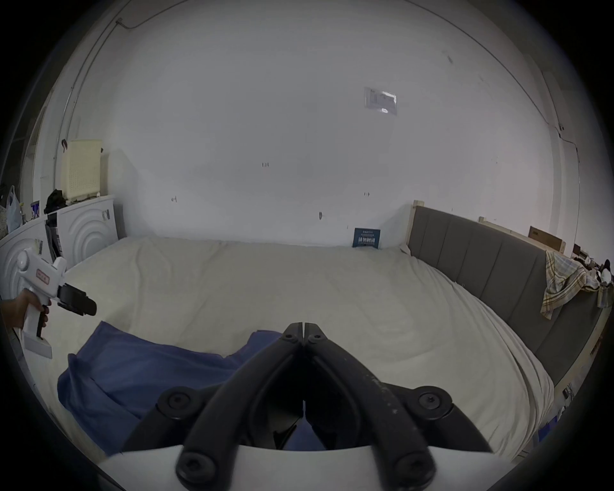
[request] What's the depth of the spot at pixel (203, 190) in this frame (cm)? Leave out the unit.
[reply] 97.3
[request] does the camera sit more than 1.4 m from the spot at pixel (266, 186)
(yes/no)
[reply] No
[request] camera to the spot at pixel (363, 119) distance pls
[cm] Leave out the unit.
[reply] 88.1
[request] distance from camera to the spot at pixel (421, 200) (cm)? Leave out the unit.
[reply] 97.5
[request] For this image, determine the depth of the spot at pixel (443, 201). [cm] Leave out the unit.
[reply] 105.5
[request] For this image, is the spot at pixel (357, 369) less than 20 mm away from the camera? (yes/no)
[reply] No
